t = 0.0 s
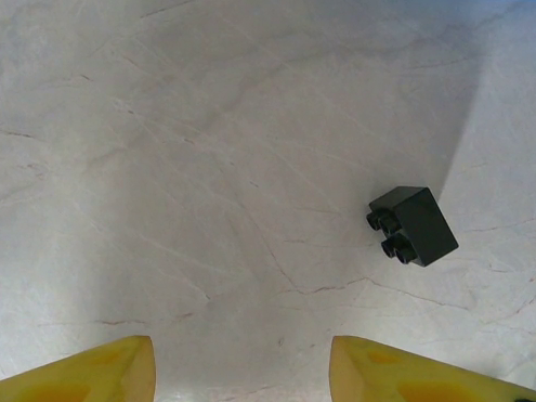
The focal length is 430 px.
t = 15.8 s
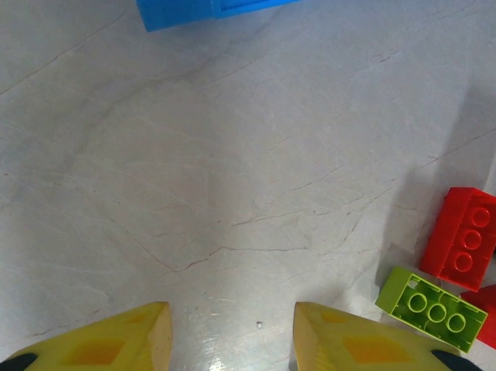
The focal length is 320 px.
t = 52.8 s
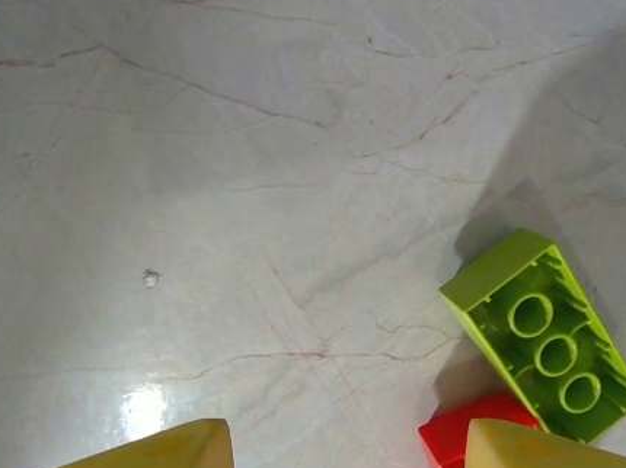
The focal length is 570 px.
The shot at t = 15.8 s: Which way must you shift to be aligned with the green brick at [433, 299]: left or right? From what I can see, right.
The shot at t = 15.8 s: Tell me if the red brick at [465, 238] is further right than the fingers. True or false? true
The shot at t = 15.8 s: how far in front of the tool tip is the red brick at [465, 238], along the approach The red brick at [465, 238] is 11.2 cm ahead.
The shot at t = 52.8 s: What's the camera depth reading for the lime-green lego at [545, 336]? 16.2 cm, roughly.
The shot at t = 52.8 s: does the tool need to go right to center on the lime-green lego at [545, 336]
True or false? true
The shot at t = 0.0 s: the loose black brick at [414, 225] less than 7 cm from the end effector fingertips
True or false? false
